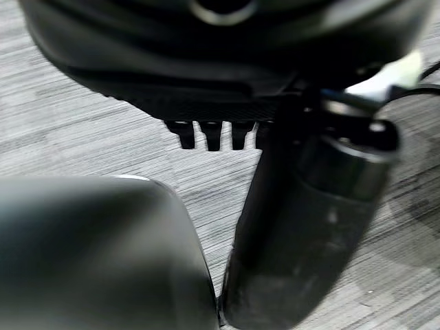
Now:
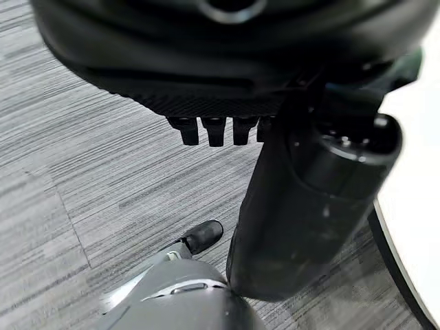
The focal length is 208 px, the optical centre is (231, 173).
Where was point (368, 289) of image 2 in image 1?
[416, 252]
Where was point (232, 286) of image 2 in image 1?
on the gripper
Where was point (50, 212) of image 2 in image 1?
[148, 138]
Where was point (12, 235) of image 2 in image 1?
[116, 151]
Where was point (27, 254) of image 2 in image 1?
[128, 168]
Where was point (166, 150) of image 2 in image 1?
hidden
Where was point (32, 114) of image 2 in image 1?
hidden
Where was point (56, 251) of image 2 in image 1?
[152, 170]
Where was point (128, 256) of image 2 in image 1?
[211, 185]
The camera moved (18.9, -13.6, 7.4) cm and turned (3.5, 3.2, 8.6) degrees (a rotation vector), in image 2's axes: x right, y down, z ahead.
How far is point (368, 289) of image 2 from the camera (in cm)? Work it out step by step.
Match in image 1: (416, 252)
Lens distortion: small
Corrected for the turn = (416, 252) rotated by (-3.5, -3.2, -8.6) degrees = (410, 235)
Shift in y = 235 - 289 = -54 px
Pixels from centre = 235 - 173 = 62 px
Depth = (focal length * move down - pixels from centre * move ahead) / shift = (208 * (-13.6) - 62 * 7.4) / (-54) = (-2828.8 - 458.8) / (-54) = -3287.6 / (-54) = 60.9 cm
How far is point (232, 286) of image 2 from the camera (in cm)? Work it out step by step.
Match in image 1: it moves with the camera, so can't triangulate
Depth by eye: about 8.0 cm
